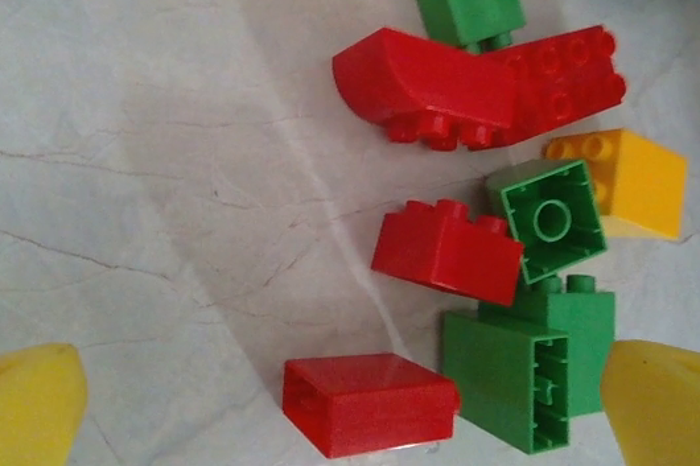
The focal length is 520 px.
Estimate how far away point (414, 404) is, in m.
0.136
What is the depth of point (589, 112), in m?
0.186
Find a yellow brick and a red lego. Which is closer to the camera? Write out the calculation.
Yellow brick: at (638, 176), depth ~ 17.9 cm
Red lego: at (355, 404), depth ~ 12.8 cm
Comparison: 12.8 < 17.9
Closer to the camera: red lego
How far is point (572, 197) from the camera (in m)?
0.168
